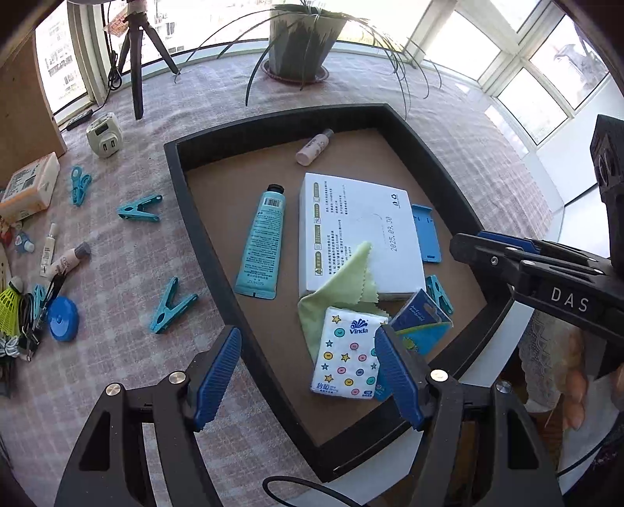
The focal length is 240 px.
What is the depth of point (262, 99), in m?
0.296
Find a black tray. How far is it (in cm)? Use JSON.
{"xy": [203, 233], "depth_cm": 16.9}
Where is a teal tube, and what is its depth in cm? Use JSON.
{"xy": [261, 249], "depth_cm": 21.0}
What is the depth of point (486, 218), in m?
0.325
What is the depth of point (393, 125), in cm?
28.9
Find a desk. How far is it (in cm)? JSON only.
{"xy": [116, 351], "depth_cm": 16.0}
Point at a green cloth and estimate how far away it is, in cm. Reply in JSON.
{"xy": [343, 281], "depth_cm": 18.8}
